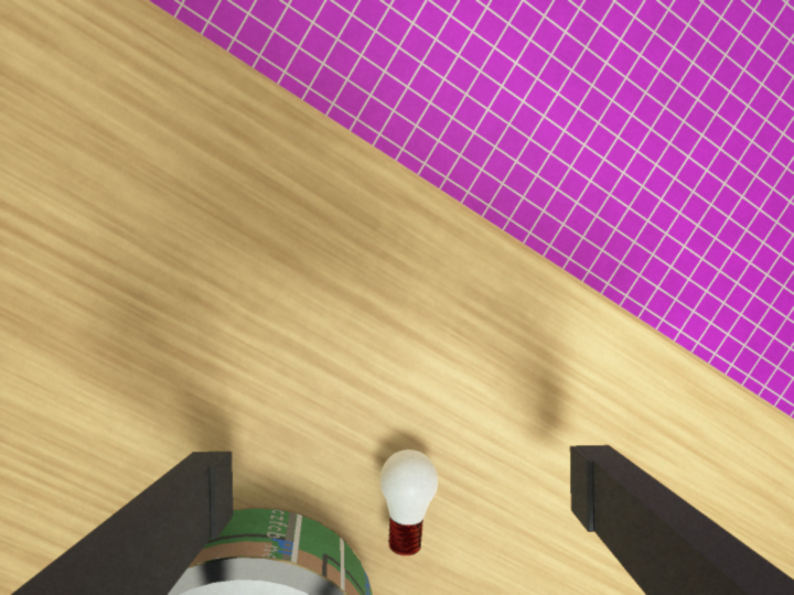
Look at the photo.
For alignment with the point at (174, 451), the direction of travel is left.
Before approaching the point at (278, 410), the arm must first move 0.04 metres to the left and 0.02 metres up.
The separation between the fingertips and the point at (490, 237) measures 0.09 metres.
